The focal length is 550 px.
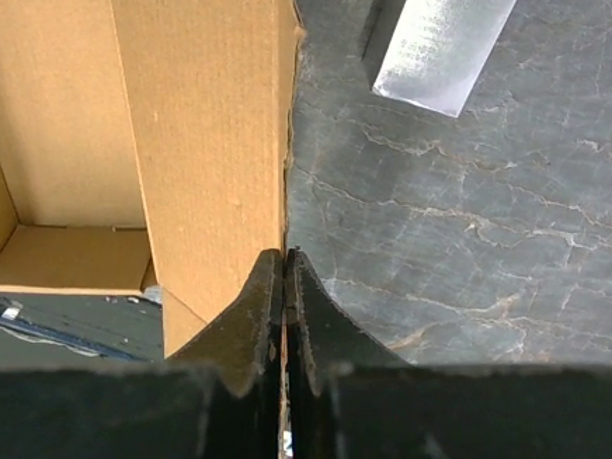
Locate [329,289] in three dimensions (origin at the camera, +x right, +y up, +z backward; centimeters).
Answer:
(1.5, -4.0, -36.8)

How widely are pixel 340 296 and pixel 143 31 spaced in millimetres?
236

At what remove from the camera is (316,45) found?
26.3 centimetres

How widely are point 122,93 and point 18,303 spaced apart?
0.621ft

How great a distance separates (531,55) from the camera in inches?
10.53

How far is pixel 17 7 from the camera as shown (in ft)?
0.79

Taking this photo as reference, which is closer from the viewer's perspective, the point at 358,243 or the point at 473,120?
the point at 473,120

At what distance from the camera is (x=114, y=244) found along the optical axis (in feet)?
1.02

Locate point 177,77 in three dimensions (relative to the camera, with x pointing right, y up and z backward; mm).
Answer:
(-43, 51, -180)

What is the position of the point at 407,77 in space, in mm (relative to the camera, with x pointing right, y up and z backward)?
(44, 65, -234)

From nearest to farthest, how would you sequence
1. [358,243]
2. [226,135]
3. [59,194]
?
[226,135]
[59,194]
[358,243]

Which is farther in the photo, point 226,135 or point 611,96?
point 611,96

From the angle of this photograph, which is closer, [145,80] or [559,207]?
[145,80]

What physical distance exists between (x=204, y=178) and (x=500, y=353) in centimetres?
29.7

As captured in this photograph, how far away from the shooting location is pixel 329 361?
0.08m

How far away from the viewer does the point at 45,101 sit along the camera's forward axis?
0.27 meters

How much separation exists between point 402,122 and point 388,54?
2.66 inches

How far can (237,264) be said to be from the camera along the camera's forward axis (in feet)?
0.71

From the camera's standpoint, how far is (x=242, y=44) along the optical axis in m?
0.16

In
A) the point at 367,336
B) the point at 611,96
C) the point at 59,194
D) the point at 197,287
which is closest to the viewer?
the point at 367,336

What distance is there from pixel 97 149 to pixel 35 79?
0.05m

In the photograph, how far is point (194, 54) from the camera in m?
0.17

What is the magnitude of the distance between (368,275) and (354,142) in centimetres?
10.0
